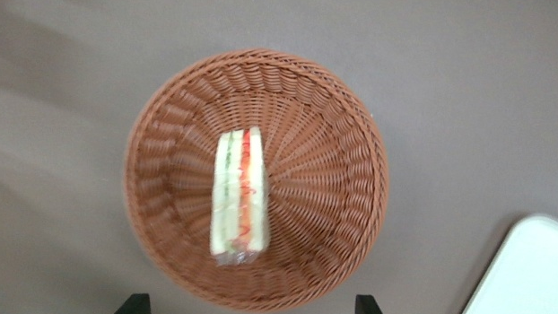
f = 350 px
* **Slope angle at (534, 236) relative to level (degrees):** 0
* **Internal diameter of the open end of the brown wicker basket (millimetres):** 275
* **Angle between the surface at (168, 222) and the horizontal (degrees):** 52
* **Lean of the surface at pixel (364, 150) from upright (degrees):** 24
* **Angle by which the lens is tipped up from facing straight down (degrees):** 4
